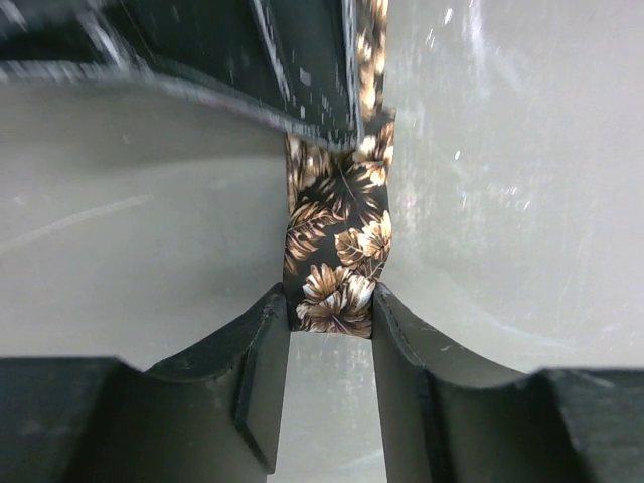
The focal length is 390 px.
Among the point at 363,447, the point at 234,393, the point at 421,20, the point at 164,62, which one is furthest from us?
the point at 363,447

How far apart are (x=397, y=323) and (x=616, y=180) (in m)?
0.14

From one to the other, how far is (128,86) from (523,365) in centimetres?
21.4

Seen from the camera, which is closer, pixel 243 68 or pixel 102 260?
pixel 243 68

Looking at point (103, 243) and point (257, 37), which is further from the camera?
point (103, 243)

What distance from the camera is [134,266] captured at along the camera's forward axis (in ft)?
0.56

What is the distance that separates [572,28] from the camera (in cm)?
15.8

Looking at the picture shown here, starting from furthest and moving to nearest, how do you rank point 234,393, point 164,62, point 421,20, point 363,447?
point 363,447, point 421,20, point 164,62, point 234,393

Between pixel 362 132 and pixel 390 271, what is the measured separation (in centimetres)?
6.5

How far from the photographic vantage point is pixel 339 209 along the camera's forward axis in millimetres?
138

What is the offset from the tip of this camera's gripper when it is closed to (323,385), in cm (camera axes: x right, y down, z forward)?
(-0.3, 4.9, 3.6)

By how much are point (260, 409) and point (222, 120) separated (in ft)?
0.39

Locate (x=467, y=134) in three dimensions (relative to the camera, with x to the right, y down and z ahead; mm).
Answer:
(59, -45, 164)

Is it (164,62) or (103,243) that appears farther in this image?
(103,243)

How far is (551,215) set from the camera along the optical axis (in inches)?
6.78

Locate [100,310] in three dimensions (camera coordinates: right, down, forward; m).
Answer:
(-0.102, 0.031, 0.174)

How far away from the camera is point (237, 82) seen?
0.11 meters

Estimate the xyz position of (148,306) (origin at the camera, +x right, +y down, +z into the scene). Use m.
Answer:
(-0.080, 0.029, 0.175)

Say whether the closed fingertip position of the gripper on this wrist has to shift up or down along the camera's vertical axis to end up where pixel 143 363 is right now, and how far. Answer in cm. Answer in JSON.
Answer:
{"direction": "down", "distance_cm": 3.7}

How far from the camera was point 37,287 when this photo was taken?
17.1 cm

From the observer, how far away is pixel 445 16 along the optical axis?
6.12 inches

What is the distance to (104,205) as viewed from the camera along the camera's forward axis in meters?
0.17

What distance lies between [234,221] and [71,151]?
2.86 inches

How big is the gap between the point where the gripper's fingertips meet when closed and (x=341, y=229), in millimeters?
27

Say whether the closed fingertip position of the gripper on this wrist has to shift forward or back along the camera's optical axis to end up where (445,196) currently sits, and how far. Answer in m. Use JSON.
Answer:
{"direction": "forward", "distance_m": 0.020}

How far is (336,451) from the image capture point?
19.2 centimetres

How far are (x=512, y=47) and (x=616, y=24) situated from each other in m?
0.04
